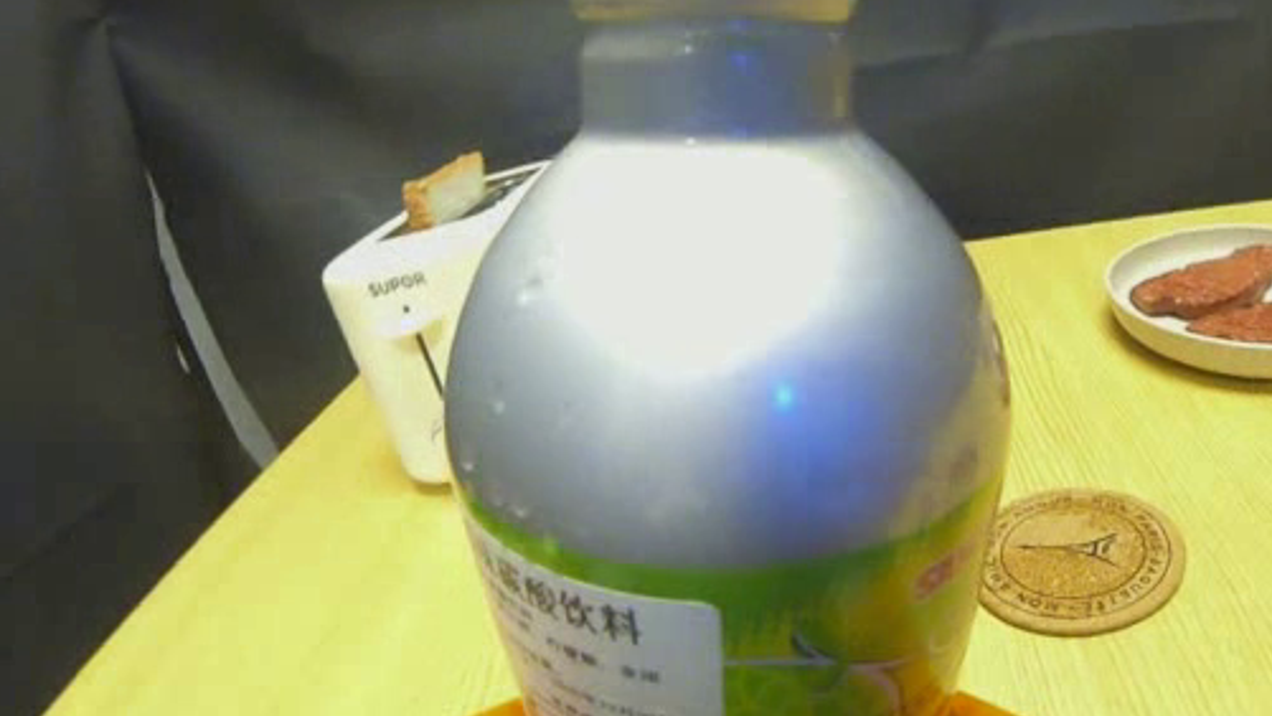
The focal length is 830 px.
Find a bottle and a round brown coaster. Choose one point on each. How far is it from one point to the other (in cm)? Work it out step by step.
Bottle: at (719, 374), depth ~ 7.1 cm
Round brown coaster: at (1082, 547), depth ~ 31.5 cm
Gap across the image ~ 16.0 cm
Depth gap = 31.5 - 7.1 = 24.4 cm
Total distance = sqrt(gap across the image**2 + depth gap**2) = sqrt(16.0**2 + 24.4**2) = 29.2 cm
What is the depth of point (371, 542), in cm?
42.2
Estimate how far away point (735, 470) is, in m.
0.071
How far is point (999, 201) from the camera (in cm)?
72.1
